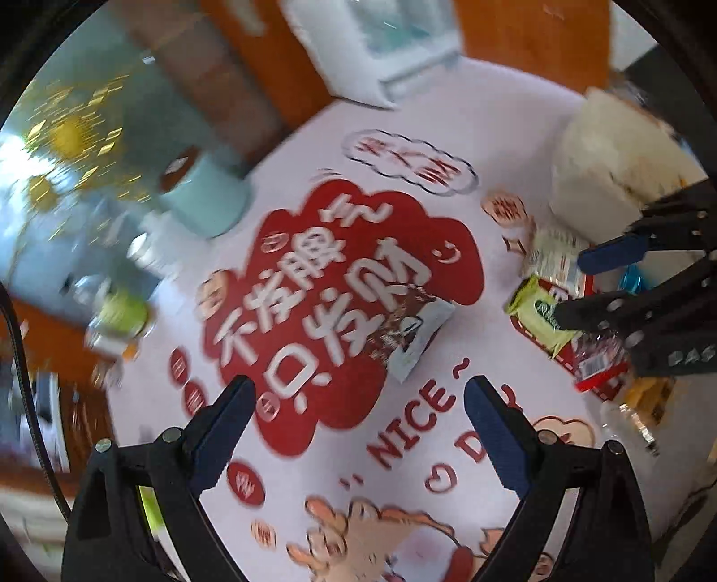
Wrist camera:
Any idea how far pixel (301,172) is from pixel (159,194)? In metres, please. Answer: around 0.225 m
Is pixel (239,461) farther from the camera than pixel (392,458), or is it the other way around? Answer: pixel (239,461)
Work out how far pixel (301,172) is from the camera's viewpoint. In metres, please. Answer: around 0.390 m
Where along the depth axis is pixel (209,211), counting from the camera? In metres, please. Answer: around 0.354 m
Depth of pixel (159,194) from the viewer? In metres, please. Answer: around 0.306 m
Estimate the distance between the camera and pixel (322,314). In metres, please. Answer: around 0.290 m
Looking at this photo, what's the depth of pixel (317,313)? In metres, please. Answer: around 0.293 m
